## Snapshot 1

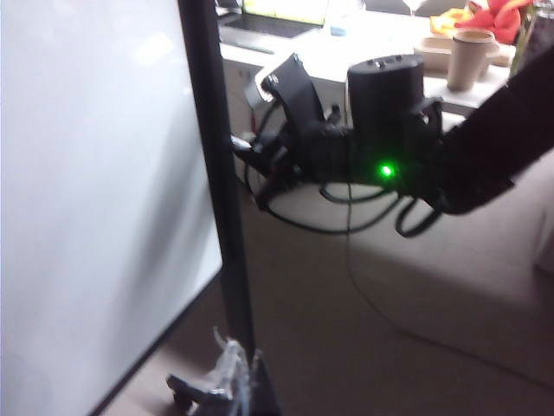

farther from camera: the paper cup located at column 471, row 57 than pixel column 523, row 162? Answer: yes
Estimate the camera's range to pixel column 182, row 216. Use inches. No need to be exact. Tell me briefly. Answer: I'd say 17 inches.
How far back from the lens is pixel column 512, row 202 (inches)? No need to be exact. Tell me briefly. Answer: Somewhere near 66 inches.
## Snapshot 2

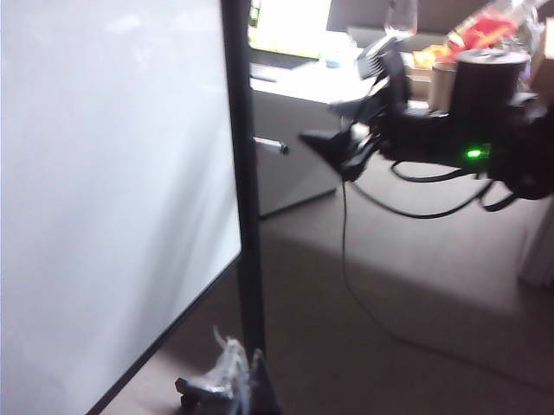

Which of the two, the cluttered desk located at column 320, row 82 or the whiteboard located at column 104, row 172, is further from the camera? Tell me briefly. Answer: The cluttered desk, it's more distant.
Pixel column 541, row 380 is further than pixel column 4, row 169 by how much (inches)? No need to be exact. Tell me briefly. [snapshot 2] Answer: The gap is 34 inches.
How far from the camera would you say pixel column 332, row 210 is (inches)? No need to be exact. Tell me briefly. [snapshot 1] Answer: Roughly 66 inches.
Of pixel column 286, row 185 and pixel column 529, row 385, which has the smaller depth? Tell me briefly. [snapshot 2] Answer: Should be pixel column 529, row 385.
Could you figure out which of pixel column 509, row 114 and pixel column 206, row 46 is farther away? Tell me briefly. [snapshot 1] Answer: Pixel column 206, row 46 is more distant.
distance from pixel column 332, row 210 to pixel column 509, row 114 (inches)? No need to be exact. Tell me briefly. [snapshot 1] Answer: Around 56 inches, point to point.
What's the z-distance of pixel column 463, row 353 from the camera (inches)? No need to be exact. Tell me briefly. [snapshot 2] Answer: 49 inches.
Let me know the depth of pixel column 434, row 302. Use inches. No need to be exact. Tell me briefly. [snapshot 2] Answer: Depth: 55 inches.
